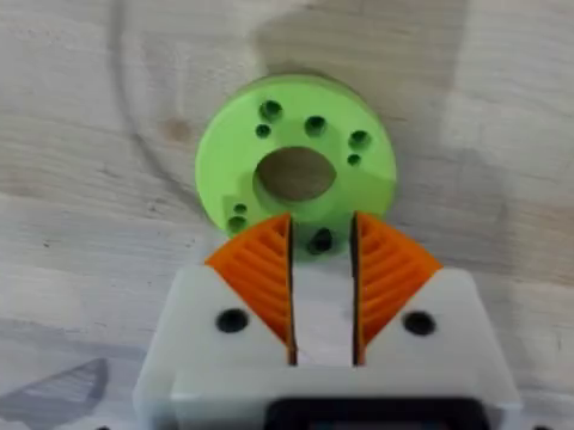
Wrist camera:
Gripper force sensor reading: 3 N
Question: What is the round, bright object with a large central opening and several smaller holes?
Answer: A green perforated disc

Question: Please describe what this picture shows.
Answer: A gripper with two orange ribbed fingers is positioned at the edge of a green disc with holes, which lies on a pale wooden surface.

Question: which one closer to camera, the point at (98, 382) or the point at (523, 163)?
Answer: point at (523, 163)

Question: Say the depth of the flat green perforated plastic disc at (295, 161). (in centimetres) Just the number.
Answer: 20.9

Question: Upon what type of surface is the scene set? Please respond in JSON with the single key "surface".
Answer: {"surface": "light-coloured wood"}

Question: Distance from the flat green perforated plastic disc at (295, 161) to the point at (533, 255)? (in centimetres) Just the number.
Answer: 13.9

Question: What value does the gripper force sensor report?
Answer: 3 N

